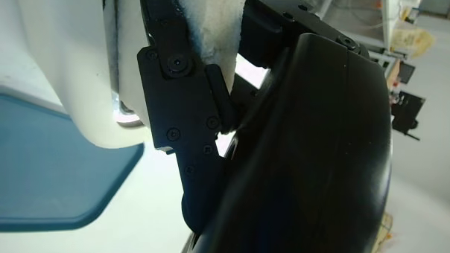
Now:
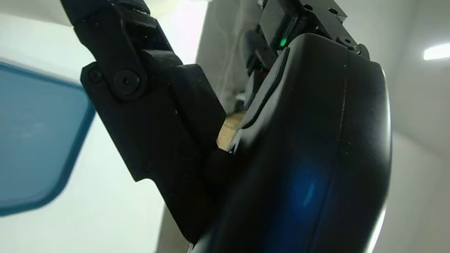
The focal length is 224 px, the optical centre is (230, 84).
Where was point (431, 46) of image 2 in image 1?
out of view
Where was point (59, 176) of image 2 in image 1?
[96, 207]
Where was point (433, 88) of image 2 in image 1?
out of view
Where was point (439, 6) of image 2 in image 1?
out of view
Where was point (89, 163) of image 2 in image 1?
[124, 199]
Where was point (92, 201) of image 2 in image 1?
[118, 232]
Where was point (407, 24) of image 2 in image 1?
out of view
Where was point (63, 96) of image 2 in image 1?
hidden
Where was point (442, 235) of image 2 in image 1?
out of view
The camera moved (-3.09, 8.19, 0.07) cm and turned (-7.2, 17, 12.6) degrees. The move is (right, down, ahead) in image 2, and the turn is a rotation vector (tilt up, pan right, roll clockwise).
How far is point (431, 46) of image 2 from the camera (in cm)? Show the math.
Match in image 1: out of view, so can't triangulate
Depth by eye ≈ 371.8 cm
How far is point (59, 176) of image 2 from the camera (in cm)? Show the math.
Match in image 1: (96, 207)
Lens distortion: small
Corrected for the turn = (96, 207) rotated by (7.2, -17, -12.6) degrees = (36, 234)
Shift in y = 234 - 176 = 58 px
Pixels from centre = 234 - 84 = 150 px
Depth = (focal length · move down - pixels from centre · move ahead) / shift = (224 · 8.19 - 150 · 0.07) / 58 = (1834.56 - 10.5) / 58 = 1824.06 / 58 = 31.4 cm
